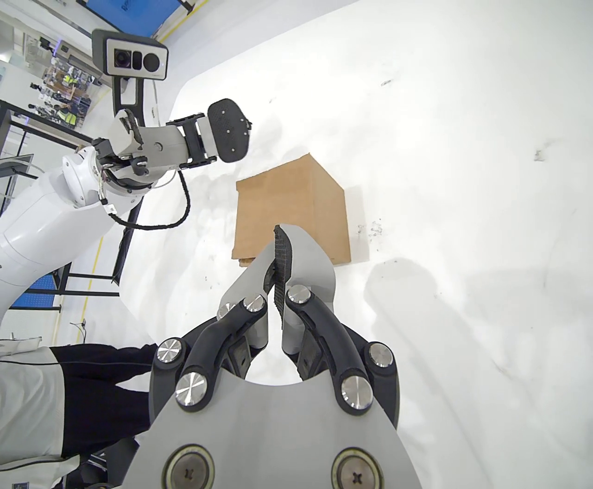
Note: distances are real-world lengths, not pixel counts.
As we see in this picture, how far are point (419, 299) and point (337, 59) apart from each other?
1.004ft

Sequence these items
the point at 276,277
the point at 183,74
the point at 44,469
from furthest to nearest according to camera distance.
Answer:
the point at 183,74 → the point at 44,469 → the point at 276,277

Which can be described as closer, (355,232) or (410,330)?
(410,330)

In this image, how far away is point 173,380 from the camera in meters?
0.07

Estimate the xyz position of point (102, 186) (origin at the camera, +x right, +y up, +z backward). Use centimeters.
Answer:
(-19.8, 5.9, -25.2)

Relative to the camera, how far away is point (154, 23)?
8.884 ft

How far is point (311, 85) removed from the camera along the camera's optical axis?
11.88 inches

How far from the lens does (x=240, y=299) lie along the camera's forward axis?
93 mm

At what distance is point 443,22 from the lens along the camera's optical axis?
0.20m

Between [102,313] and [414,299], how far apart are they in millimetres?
2497

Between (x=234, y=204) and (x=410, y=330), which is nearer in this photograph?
(x=410, y=330)

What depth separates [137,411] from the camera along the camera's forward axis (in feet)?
2.39

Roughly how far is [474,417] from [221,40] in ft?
8.52

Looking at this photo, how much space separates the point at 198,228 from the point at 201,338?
13.79 inches

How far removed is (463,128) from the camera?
182 millimetres

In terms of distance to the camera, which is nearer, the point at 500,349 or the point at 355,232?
the point at 500,349

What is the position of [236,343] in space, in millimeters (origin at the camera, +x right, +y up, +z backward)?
(-15, -37, -79)

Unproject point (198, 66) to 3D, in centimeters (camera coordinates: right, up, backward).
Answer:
(-74.4, 159.7, -202.4)

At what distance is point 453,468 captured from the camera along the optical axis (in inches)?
5.65

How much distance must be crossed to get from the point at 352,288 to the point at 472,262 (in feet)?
0.33

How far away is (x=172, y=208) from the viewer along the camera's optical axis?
474mm

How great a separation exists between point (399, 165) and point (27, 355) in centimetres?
101.6

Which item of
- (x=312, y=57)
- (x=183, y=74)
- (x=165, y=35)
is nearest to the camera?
(x=312, y=57)
